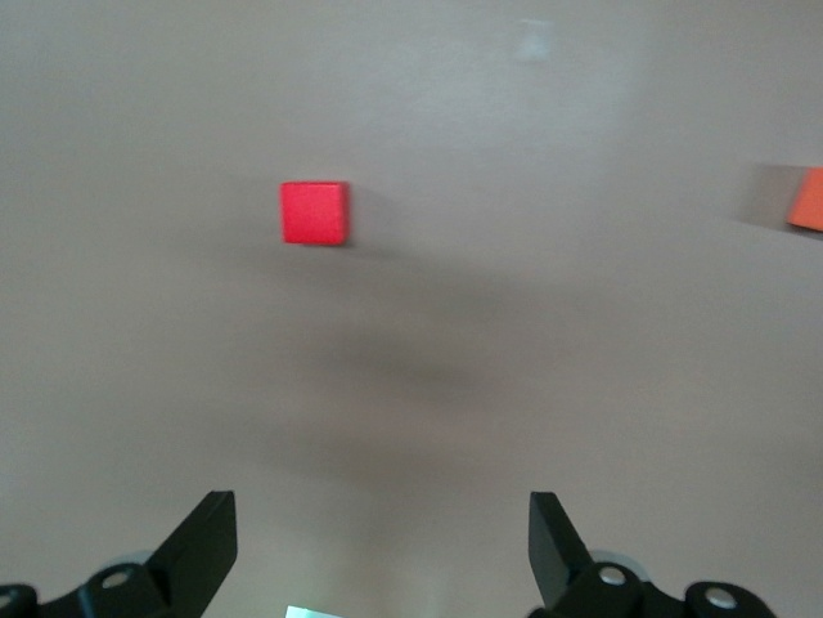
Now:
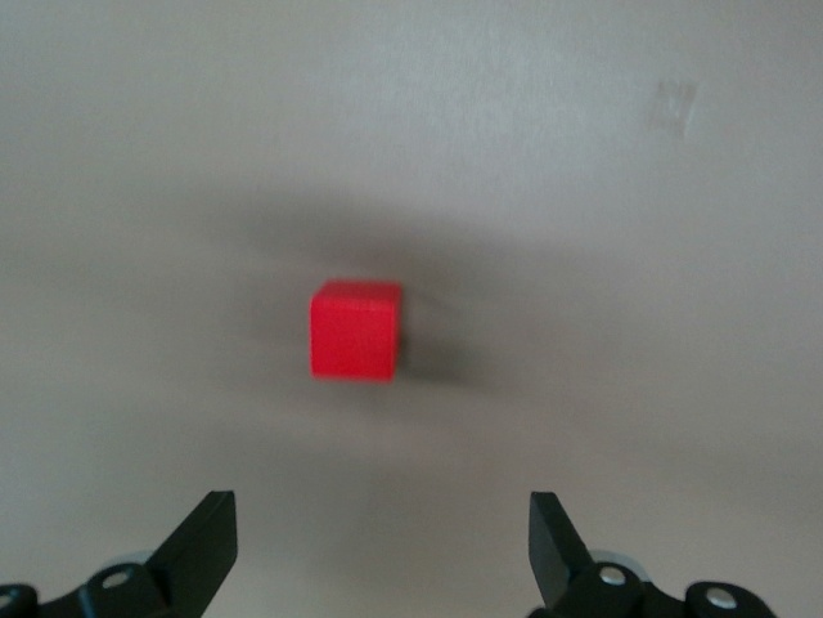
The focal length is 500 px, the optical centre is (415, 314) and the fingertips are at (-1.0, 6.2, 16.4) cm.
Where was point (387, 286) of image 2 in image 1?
[336, 182]
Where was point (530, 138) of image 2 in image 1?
[435, 67]
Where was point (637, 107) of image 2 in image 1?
[510, 40]
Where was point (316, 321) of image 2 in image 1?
[286, 198]
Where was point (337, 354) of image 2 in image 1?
[302, 225]
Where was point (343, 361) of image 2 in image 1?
[307, 229]
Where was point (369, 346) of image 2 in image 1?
[325, 218]
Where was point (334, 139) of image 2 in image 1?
[295, 75]
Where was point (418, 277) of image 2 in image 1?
[361, 176]
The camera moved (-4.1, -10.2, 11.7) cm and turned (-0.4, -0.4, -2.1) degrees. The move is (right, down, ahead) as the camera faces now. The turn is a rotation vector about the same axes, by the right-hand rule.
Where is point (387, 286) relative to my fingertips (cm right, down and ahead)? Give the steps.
Same point in image 1: (336, 182)
Lens distortion: small
Corrected for the turn = (336, 182) rotated by (0.4, 0.4, 2.1) degrees = (344, 176)
Shift in y = 176 - 286 = -110 px
Pixels from centre = 176 - 314 = -138 px
Depth = (focal length * move down - pixels from centre * move ahead) / shift = (500 * (-10.2) - (-138) * 11.7) / (-110) = (-5100 - (-1614.6)) / (-110) = -3485.4 / (-110) = 31.7 cm
Right of the camera = (x - centre x) * depth / focal length = (387 - 415) * 31.7 / 500 = -1.8 cm
Down from the camera = (y - centre y) * depth / focal length = (286 - 314) * 31.7 / 500 = -1.8 cm
Offset = (right, down, depth) - fingertips = (-1.8, -1.8, 31.7) - (-1.0, 6.2, 16.4) = (-0.8, -8.0, 15.3) cm
Between the fingers? no
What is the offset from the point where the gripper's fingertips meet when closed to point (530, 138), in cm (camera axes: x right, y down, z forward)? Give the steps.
Same point in image 1: (435, 67)
Lens distortion: small
Corrected for the turn = (435, 67) rotated by (0.4, 0.4, 2.1) degrees = (448, 64)
Shift in x = 448 - 530 = -82 px
Pixels from centre = 448 - 415 = 33 px
Depth = (focal length * move right - pixels from centre * move ahead) / shift = (500 * (-4.1) - 33 * 11.7) / (-82) = (-2050 - 386.1) / (-82) = -2436.1 / (-82) = 29.7 cm
Right of the camera = (x - centre x) * depth / focal length = (530 - 415) * 29.7 / 500 = 6.8 cm
Down from the camera = (y - centre y) * depth / focal length = (138 - 314) * 29.7 / 500 = -10.5 cm
Offset = (right, down, depth) - fingertips = (6.8, -10.5, 29.7) - (-1.0, 6.2, 16.4) = (7.8, -16.7, 13.3) cm
Between the fingers? no
